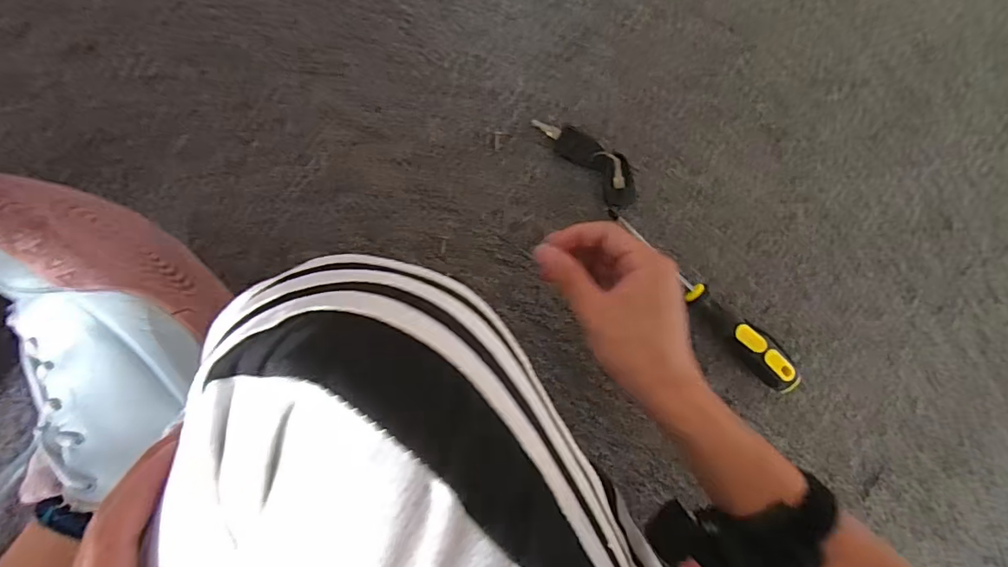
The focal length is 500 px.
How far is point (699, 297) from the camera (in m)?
0.384
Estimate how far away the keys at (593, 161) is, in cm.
40.5
